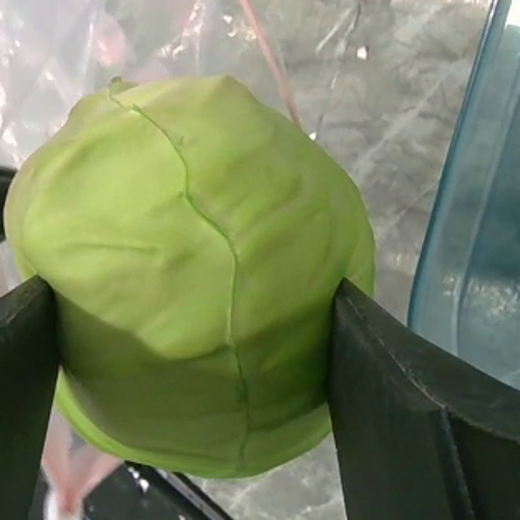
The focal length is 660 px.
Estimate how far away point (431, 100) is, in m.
0.271
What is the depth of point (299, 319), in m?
0.130
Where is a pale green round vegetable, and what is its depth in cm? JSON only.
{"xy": [191, 230], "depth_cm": 12.5}
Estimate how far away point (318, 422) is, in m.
0.142
